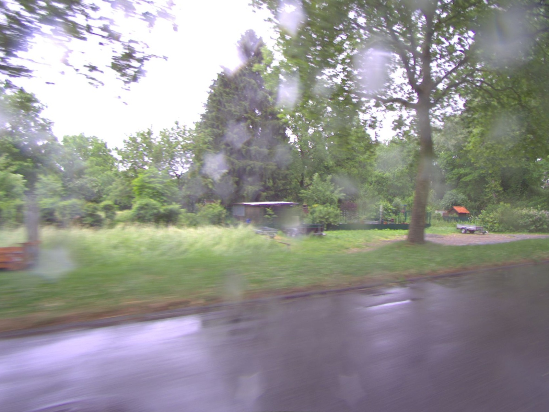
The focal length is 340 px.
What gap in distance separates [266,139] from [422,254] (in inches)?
1281

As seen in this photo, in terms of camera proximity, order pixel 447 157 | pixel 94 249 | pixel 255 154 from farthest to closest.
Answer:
pixel 447 157
pixel 255 154
pixel 94 249

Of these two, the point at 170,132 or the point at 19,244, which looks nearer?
the point at 19,244

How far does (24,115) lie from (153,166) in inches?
1036

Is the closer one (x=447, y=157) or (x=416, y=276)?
(x=416, y=276)

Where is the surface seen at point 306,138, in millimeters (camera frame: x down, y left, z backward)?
(-7605, -3785, -39428)

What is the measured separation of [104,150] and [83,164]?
4.66 meters

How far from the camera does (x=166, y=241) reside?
15533 mm

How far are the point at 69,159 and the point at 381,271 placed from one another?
2467 inches

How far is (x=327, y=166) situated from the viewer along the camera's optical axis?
42937 millimetres

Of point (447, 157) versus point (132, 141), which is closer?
point (132, 141)

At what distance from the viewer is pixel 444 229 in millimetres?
32190

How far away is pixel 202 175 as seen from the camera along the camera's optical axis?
34.0 m

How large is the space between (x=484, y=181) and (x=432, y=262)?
63.9m

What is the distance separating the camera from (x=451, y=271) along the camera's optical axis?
313 inches

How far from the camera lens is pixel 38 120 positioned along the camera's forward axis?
4519 centimetres

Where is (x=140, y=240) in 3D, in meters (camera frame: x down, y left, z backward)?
(1.55, 6.18, -15.82)

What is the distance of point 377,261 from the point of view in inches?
289

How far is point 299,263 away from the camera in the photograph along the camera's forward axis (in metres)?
6.73

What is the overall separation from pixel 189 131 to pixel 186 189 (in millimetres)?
6325

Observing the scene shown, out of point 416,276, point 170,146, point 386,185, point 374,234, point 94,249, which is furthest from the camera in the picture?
point 386,185

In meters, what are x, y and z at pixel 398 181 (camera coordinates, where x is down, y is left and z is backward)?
(-4.99, -26.02, -70.05)

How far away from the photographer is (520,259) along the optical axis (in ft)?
30.7
